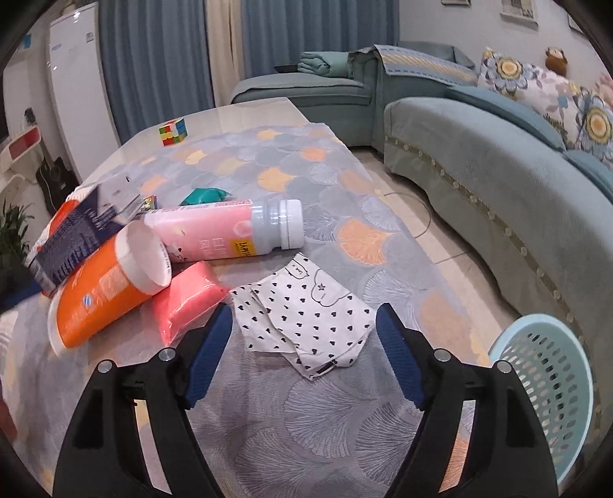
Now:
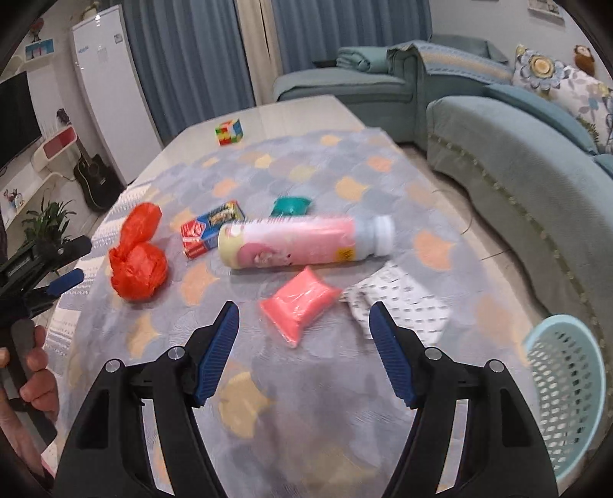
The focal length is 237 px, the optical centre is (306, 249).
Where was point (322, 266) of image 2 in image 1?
[220, 263]
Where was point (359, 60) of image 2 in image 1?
[320, 64]
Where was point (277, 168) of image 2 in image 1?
[206, 163]
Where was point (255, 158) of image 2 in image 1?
[188, 154]
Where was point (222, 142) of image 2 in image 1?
[166, 141]
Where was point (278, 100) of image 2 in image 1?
[232, 102]
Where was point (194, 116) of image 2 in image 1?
[155, 120]
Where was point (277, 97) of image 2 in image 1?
[231, 99]
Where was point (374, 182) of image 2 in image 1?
[303, 172]
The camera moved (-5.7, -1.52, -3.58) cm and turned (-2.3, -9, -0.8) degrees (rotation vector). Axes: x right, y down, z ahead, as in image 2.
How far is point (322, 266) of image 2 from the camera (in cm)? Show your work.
In image 1: (220, 263)
Lens distortion: small
With the camera's turn undone = (220, 263) rotated by (2.3, 9, 0.8) degrees = (260, 252)
Parallax in x = 260 - 322 = -62 px
Pixels from centre = 260 - 306 = -46 px
Depth = (focal length * move right - pixels from centre * move ahead) / parallax = (237 * (-5.7) - (-46) * (-3.58)) / (-62) = (-1350.9 - 164.68) / (-62) = -1515.58 / (-62) = 24.4 cm
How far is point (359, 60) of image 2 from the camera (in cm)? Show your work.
In image 1: (320, 64)
Lens distortion: too large to triangulate
Estimated depth ~ 106.7 cm
